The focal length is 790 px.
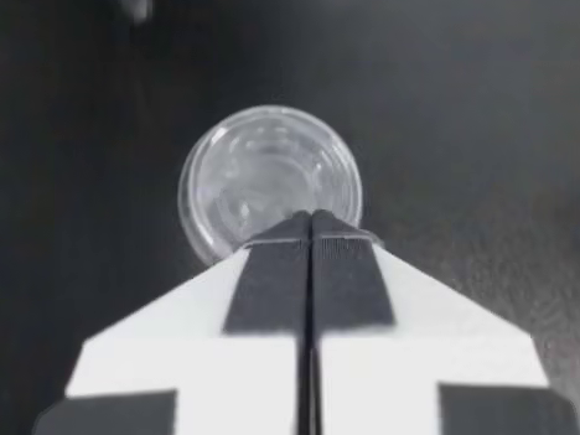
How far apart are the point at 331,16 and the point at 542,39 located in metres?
0.071

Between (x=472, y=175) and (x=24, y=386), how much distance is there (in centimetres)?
13.6

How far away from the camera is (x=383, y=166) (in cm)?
22.8

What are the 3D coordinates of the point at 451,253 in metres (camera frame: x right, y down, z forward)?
(0.047, 0.010, 0.227)

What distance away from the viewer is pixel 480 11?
24.9 cm

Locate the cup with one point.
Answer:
(270,181)

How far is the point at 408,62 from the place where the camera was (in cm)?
23.9

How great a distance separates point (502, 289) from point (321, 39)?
0.091m

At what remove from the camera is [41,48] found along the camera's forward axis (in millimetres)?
214

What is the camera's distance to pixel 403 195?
228 mm

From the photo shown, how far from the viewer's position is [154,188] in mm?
212

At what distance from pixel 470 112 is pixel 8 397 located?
0.496 feet

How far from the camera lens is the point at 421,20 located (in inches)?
9.58

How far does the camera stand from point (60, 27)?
217 millimetres

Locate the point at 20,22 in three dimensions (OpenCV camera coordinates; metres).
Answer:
(-0.073, -0.053, 0.215)
